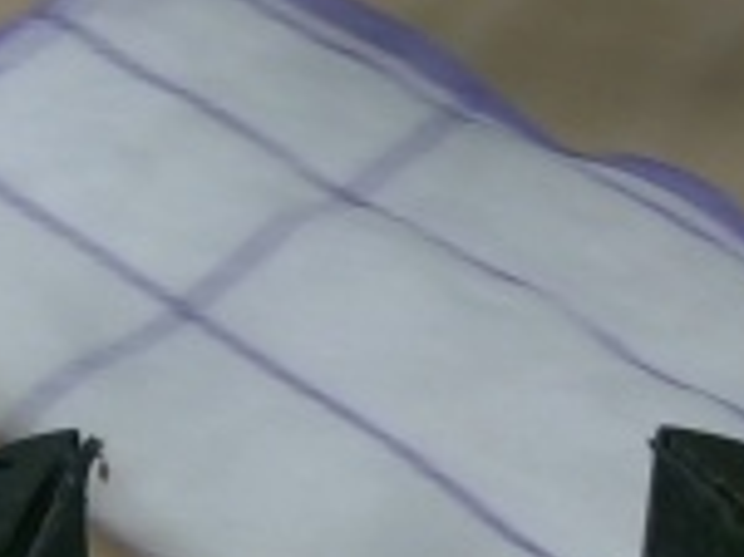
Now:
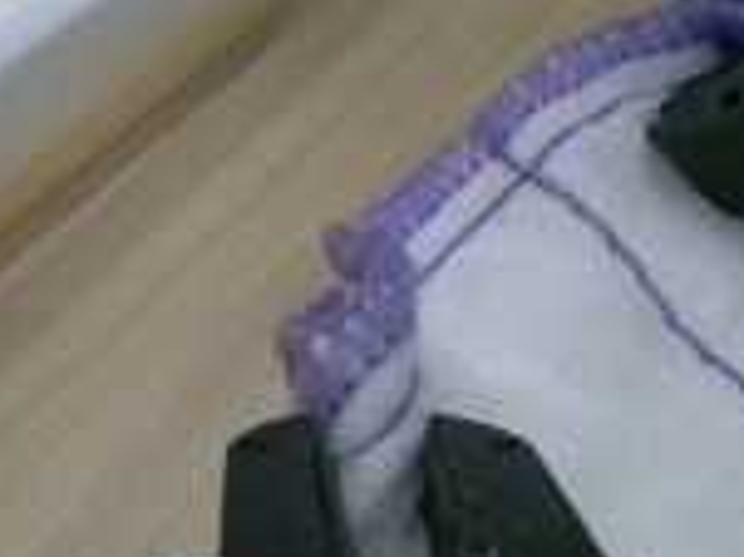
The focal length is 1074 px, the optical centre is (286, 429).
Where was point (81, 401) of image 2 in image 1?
out of view
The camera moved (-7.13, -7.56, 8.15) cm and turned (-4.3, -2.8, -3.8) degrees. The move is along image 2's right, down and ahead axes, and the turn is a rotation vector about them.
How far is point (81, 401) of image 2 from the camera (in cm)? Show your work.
In image 1: out of view, so can't triangulate
Depth ≈ 14.1 cm
